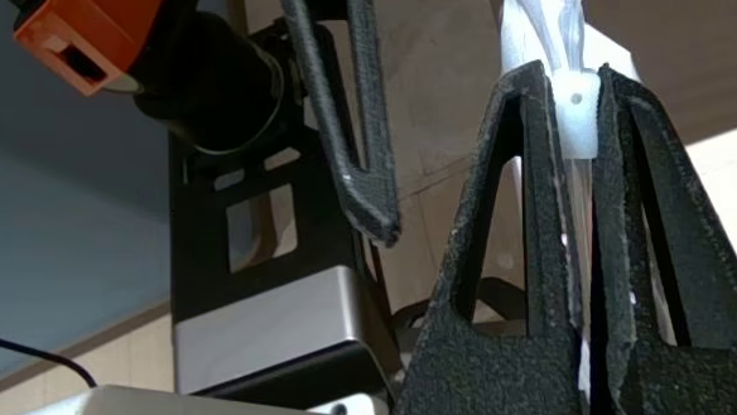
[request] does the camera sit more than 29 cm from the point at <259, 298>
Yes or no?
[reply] Yes
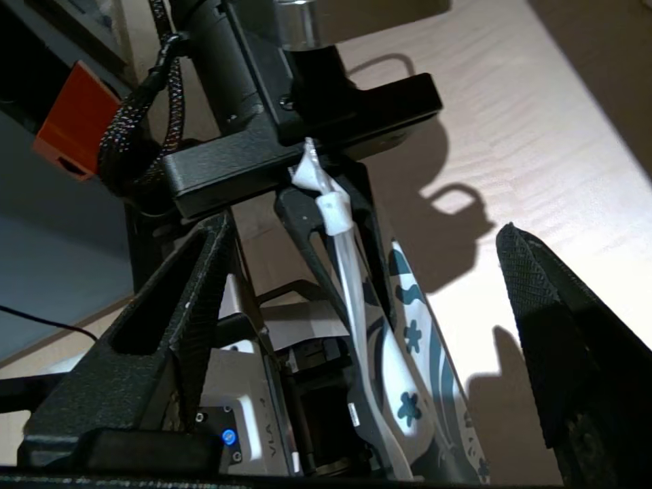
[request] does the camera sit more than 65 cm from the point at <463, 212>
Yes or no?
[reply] No
